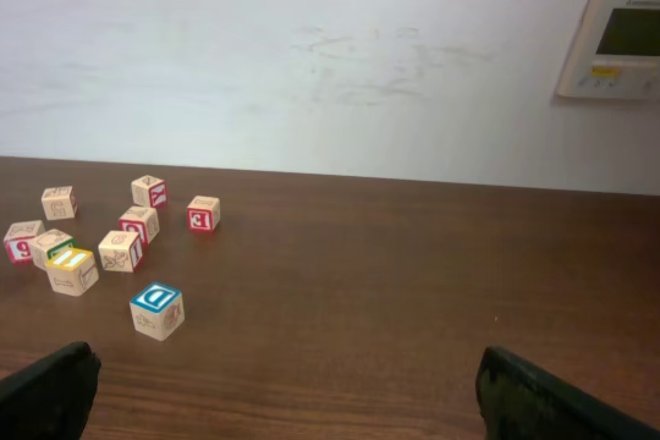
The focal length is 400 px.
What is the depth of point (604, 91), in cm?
52.5
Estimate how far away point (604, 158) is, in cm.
58.3
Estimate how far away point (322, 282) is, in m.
0.392
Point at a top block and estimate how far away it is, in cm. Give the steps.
Position in the image: (148, 187)
Edges: (132, 191), (166, 191)
Apparent span = 166 − 132 = 34 px
Actual span ≈ 4.3 cm
Depth = focal length × actual span ÷ apparent span = 400 × 4.3 ÷ 34 = 50.6 cm
